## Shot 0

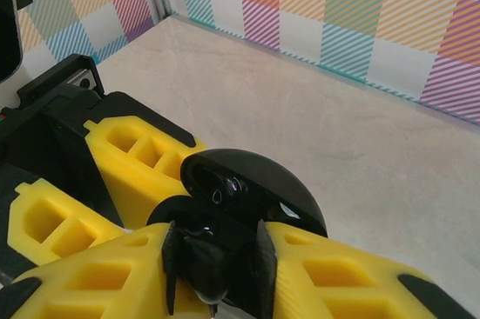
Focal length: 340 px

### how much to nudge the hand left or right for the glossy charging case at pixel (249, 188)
From here, 0.9 centimeters right.

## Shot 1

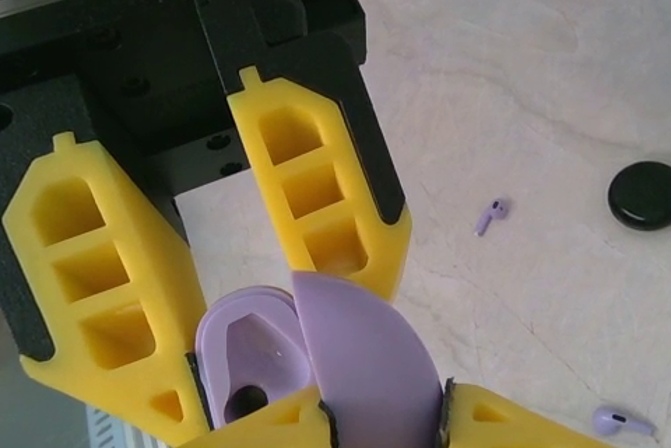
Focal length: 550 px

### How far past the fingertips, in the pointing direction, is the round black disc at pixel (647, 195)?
26.5 centimeters ahead.

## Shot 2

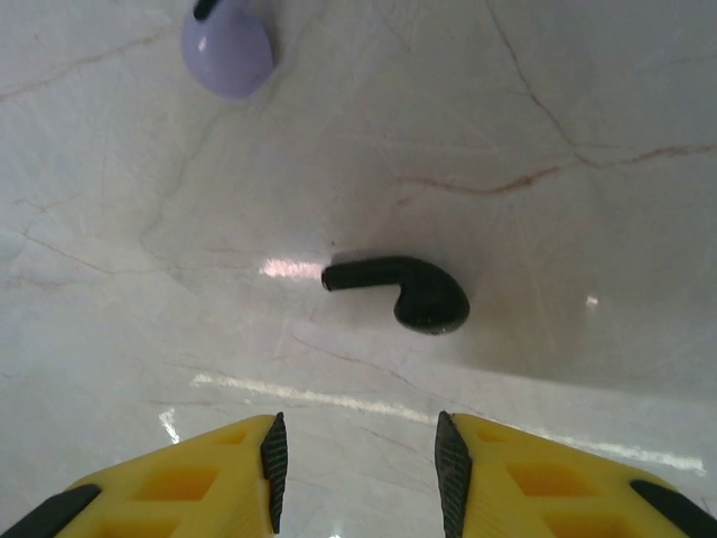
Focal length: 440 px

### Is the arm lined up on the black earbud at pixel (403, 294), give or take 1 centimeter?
No.

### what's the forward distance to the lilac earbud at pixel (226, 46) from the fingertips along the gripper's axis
Estimated 1.7 centimeters.

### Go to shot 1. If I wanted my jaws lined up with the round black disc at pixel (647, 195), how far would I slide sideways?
17.4 centimeters right, more or less.

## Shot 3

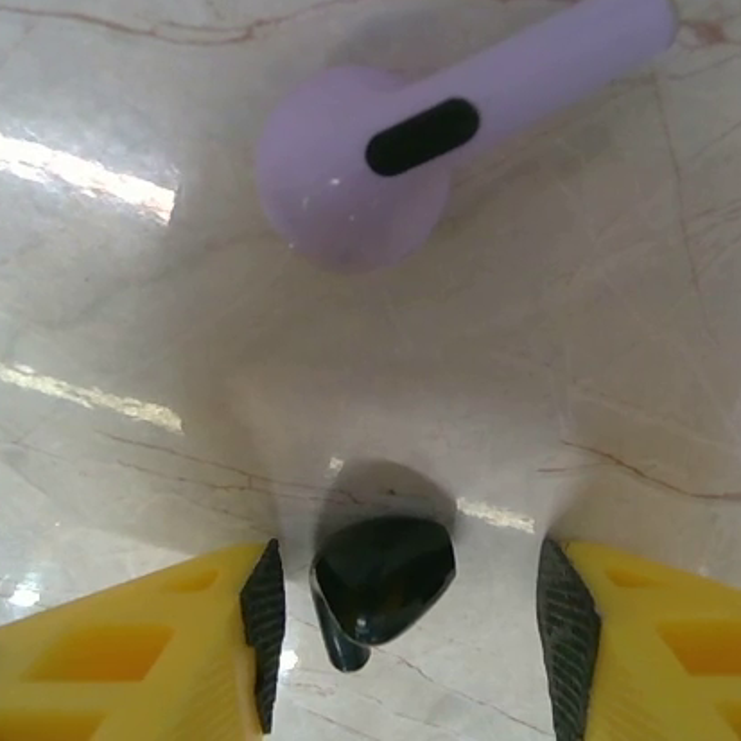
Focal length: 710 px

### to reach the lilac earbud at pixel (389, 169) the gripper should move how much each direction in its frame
0.2 centimeters left, 6.0 centimeters up and 2.2 centimeters back, gripper frame.

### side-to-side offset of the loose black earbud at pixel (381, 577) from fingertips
0.4 centimeters left, approximately.

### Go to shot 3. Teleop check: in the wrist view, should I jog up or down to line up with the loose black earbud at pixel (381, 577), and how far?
That's 0.8 centimeters up, gripper frame.

